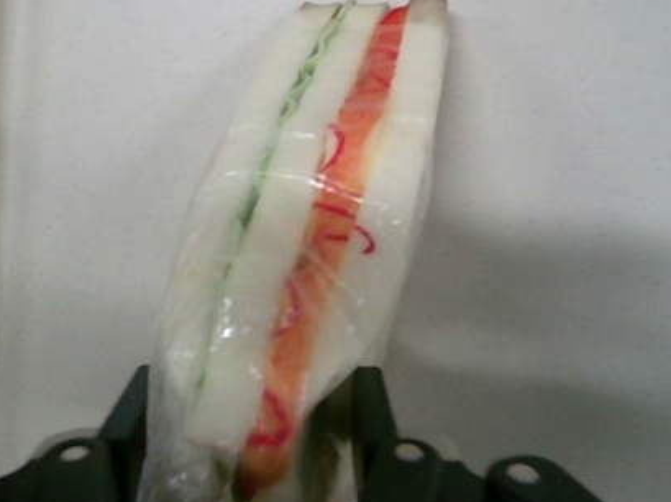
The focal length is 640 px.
**Question:** In which lateral direction, left or right, does the tray @ [635, 35] sit relative to the gripper?
[a] left
[b] right
**Answer:** b

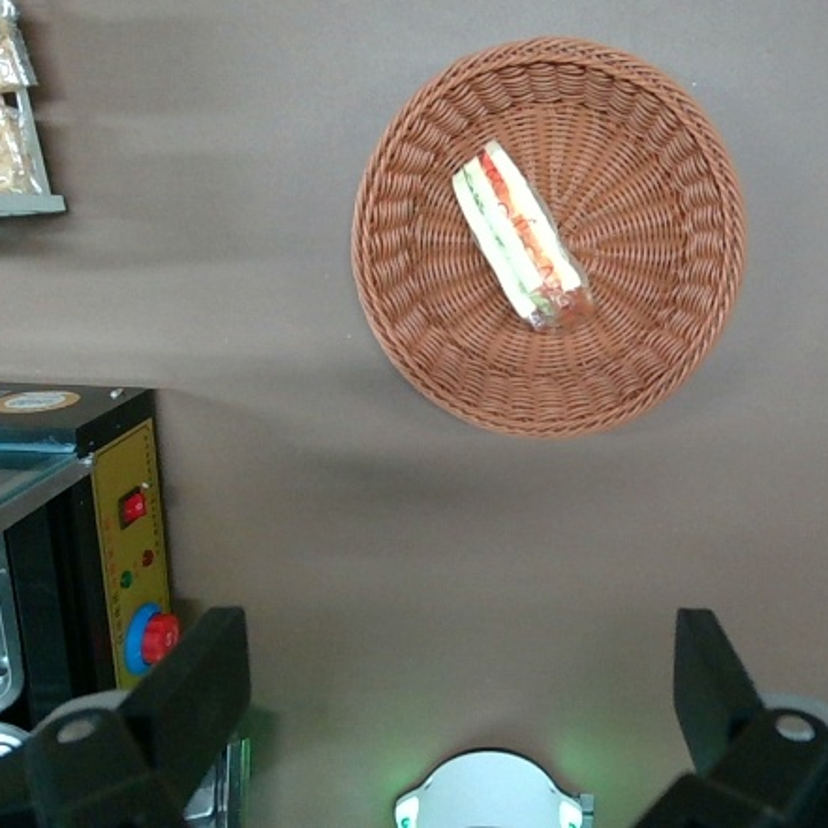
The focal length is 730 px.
**Question:** In which lateral direction, left or right, does the sandwich sit relative to the gripper?
[a] right
[b] left
**Answer:** a

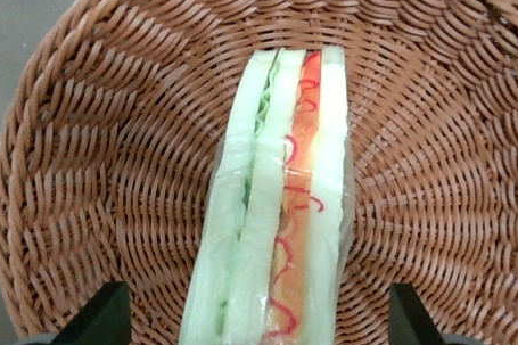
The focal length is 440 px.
**Question:** In which lateral direction, left or right, does the basket @ [474, 75] sit relative to the gripper?
[a] right
[b] left
**Answer:** a

